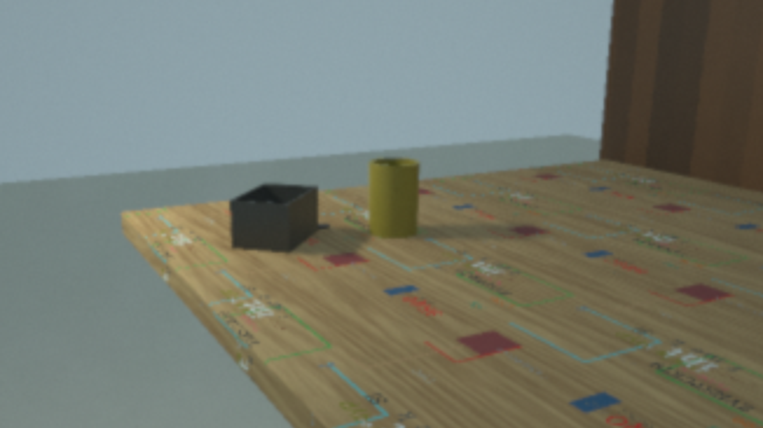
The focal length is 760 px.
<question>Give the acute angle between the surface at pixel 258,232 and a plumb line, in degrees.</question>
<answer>0</answer>
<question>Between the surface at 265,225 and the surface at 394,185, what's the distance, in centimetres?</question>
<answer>14.5</answer>
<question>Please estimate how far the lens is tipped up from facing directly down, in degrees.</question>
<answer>76</answer>
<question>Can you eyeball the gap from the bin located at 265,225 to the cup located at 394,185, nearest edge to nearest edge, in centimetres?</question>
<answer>5.7</answer>
